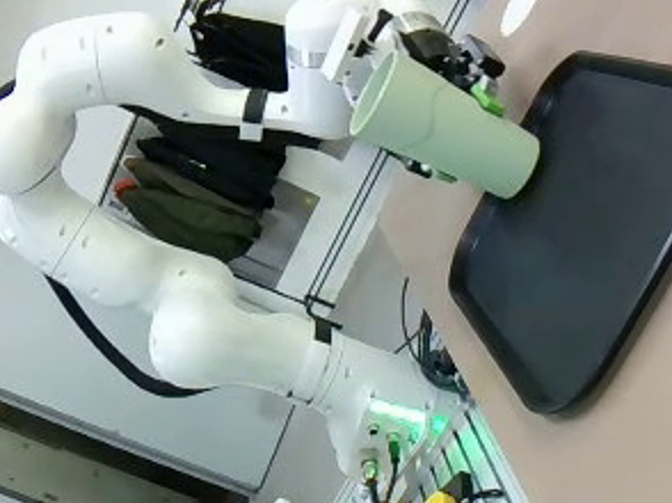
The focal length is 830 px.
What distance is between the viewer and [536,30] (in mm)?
920

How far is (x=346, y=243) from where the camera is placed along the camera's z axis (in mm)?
4678

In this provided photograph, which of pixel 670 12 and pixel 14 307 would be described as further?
pixel 14 307

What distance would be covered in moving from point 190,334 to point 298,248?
144.82 inches

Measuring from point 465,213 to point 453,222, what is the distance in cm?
2.2

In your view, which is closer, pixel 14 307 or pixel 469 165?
pixel 469 165

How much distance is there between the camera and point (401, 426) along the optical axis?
1054 millimetres

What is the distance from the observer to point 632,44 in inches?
26.48

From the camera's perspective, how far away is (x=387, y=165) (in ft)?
15.02

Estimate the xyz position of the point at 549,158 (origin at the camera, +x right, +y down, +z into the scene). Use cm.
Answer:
(19.5, -8.7, 73.8)

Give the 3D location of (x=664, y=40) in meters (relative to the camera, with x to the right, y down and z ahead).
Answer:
(0.264, -0.177, 0.624)

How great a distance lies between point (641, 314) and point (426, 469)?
587 millimetres

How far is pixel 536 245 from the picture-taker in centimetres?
69.4

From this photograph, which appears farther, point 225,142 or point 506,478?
point 225,142

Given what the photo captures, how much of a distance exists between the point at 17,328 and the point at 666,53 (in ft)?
14.13

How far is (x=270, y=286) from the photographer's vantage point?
15.451 ft

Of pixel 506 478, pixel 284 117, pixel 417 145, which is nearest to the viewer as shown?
pixel 417 145

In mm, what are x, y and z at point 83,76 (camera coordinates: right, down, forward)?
(-292, -209, 924)

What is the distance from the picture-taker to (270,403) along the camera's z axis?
4.71m

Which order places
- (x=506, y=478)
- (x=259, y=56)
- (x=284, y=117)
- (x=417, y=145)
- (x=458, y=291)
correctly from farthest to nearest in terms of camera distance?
(x=259, y=56) > (x=284, y=117) > (x=506, y=478) > (x=458, y=291) > (x=417, y=145)

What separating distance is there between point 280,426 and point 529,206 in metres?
4.16

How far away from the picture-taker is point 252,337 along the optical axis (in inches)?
40.03

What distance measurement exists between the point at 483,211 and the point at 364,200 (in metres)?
3.80
